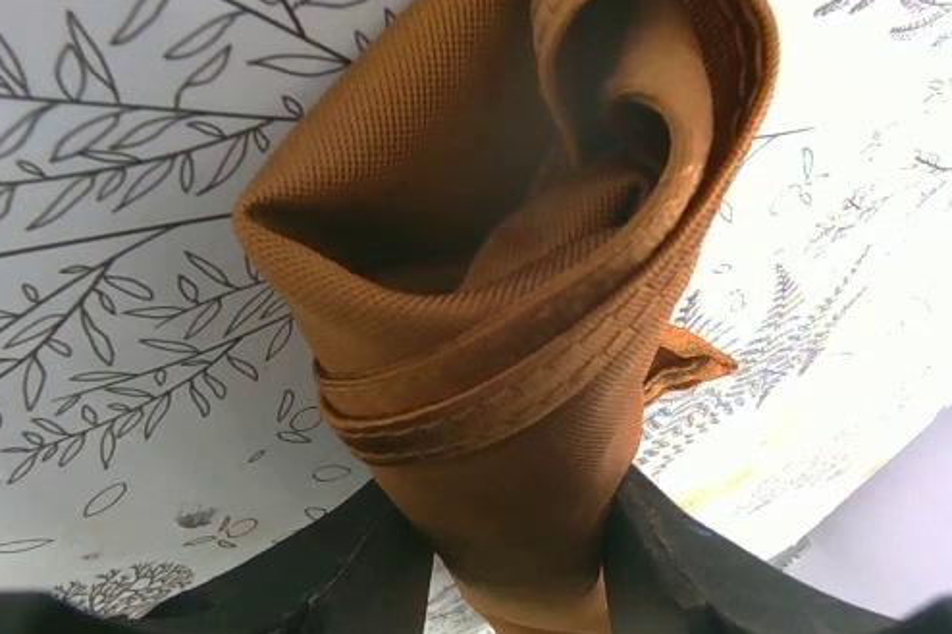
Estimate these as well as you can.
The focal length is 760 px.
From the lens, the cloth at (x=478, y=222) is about 3.8 inches away.
